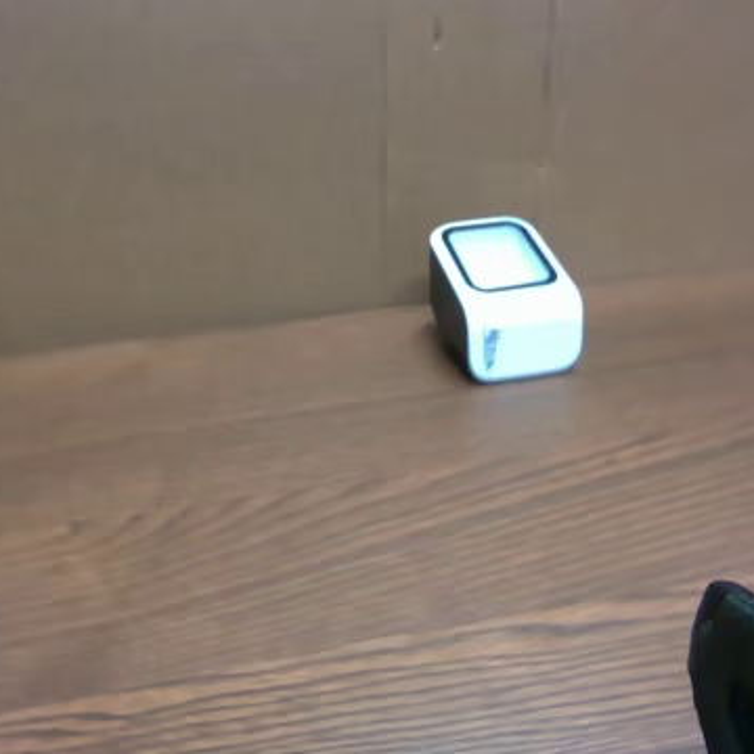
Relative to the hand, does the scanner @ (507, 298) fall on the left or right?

right

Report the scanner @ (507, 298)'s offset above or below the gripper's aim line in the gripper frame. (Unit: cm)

down: 9.3 centimetres

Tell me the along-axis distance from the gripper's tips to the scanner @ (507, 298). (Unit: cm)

40.0 centimetres

